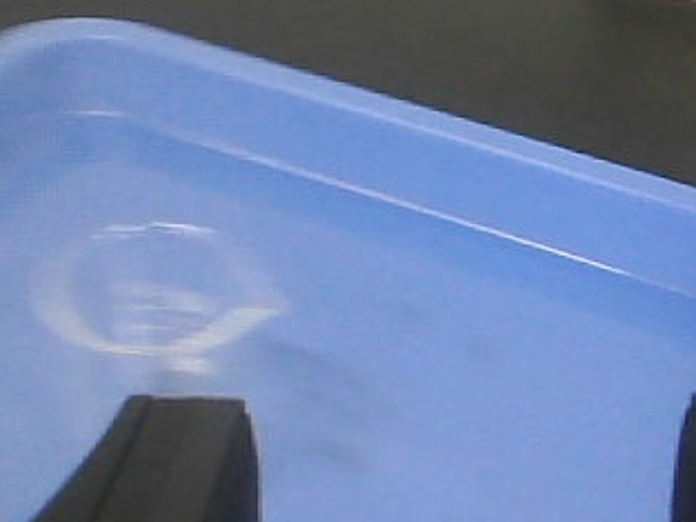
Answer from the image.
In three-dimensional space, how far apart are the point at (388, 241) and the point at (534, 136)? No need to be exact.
It's about 101 millimetres.
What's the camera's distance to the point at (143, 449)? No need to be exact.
101 millimetres.
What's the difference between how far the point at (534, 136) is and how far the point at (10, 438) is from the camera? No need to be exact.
That's about 138 millimetres.
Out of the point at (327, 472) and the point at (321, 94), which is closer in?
Going with the point at (327, 472).
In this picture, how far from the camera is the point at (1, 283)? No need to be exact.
It's roughly 358 millimetres from the lens.
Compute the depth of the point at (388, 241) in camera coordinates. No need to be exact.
About 386 millimetres from the camera.
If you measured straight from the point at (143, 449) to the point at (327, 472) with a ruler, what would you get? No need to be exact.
roughly 215 millimetres
